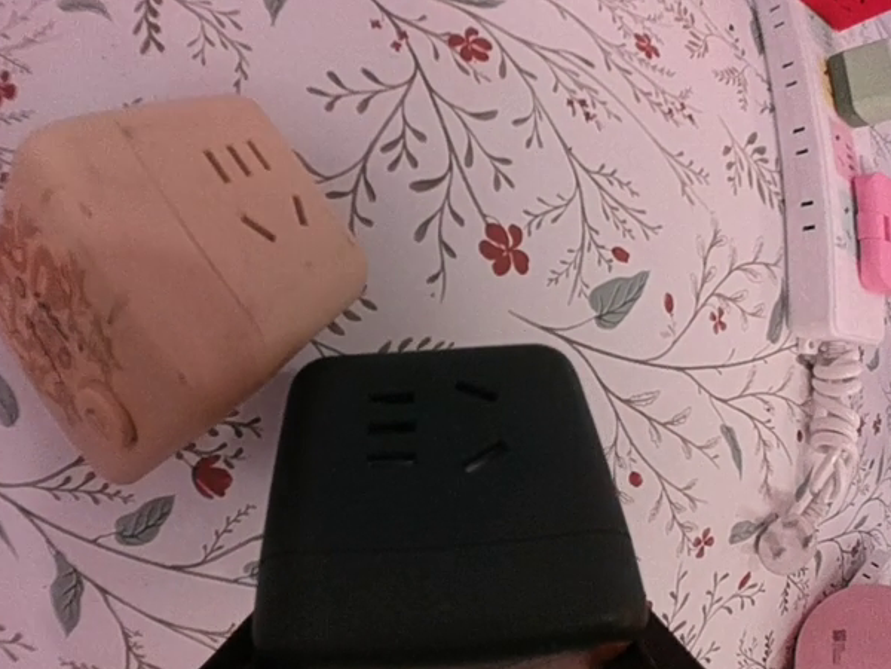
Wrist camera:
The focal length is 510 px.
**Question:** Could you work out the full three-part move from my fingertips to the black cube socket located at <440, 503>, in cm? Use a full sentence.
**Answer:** The gripper-frame move from the fingertips to the black cube socket located at <440, 503> is 0.2 cm to the left, 3.6 cm up and 0.7 cm back.

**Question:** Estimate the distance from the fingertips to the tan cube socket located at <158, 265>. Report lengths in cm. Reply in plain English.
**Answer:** Straight-line range from the fingertips to the tan cube socket located at <158, 265>: 8.2 cm.

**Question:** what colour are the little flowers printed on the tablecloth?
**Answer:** red

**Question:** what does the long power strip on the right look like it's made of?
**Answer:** plastic

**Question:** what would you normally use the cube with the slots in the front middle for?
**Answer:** plugging in electrical devices

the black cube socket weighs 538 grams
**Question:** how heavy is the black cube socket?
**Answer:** 538 grams

